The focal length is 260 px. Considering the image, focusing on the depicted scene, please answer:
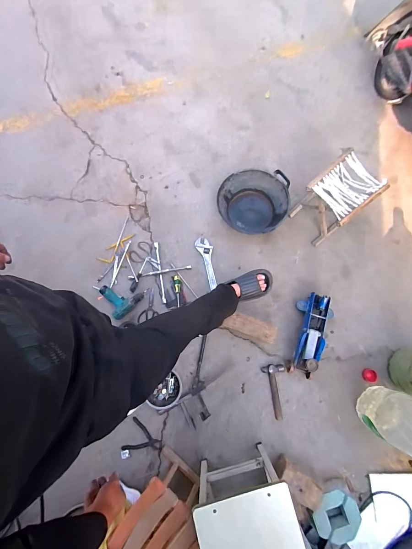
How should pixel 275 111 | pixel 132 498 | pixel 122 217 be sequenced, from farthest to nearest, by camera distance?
pixel 275 111 > pixel 122 217 > pixel 132 498

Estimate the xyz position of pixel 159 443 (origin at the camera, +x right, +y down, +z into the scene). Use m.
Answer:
(-0.217, 0.796, 1.221)

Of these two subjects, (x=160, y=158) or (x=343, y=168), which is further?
(x=160, y=158)

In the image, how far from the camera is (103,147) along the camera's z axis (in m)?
1.56

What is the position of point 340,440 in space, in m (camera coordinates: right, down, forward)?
(0.626, 0.772, 1.201)

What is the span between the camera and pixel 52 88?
163.5cm

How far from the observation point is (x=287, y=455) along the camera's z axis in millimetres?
1198

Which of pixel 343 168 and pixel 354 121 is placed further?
pixel 354 121

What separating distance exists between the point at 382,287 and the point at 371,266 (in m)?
0.12

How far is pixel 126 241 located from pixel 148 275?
241 mm

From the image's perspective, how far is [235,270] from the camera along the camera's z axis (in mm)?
1359

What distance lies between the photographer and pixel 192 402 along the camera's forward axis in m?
1.24

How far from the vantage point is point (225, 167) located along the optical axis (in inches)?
59.36

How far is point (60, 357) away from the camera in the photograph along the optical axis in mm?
302

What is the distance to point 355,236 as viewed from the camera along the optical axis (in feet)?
4.67

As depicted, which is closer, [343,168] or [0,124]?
[343,168]

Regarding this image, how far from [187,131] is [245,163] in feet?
1.35

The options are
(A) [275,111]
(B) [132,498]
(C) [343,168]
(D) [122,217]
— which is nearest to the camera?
(B) [132,498]

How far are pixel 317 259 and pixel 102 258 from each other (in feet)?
3.84

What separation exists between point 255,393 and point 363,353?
1.896ft

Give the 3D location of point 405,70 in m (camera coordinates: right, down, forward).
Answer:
(1.097, -1.120, 1.421)

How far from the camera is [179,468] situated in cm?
118.1

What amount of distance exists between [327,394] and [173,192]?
134.1 cm
